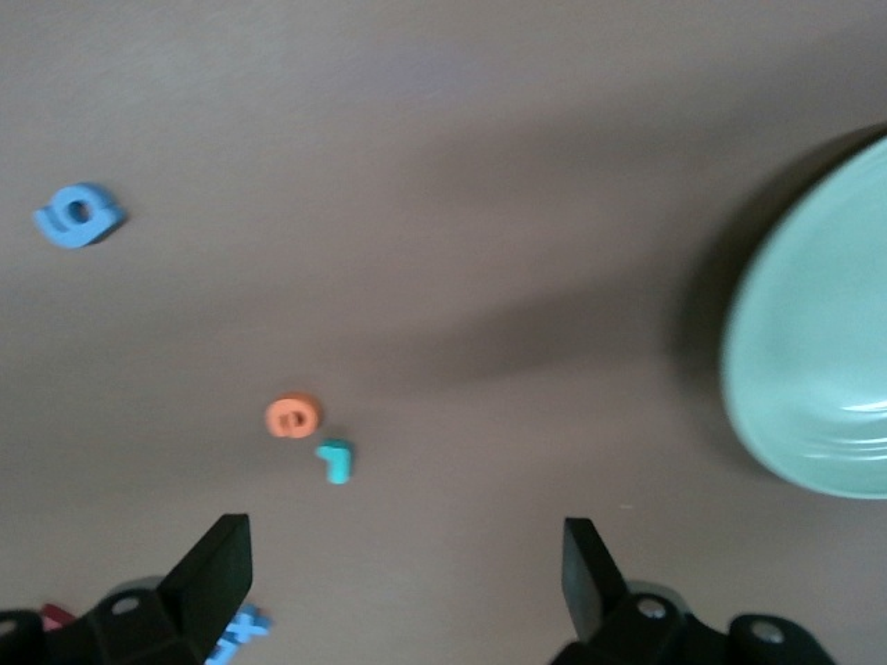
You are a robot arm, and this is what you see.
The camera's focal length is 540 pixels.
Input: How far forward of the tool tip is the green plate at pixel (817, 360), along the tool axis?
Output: 11.0 centimeters
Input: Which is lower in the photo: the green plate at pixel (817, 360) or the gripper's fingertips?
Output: the gripper's fingertips
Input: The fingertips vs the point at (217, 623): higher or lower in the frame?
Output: higher
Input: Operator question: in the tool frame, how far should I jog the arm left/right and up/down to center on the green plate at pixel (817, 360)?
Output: right 20.1 centimeters, up 3.4 centimeters
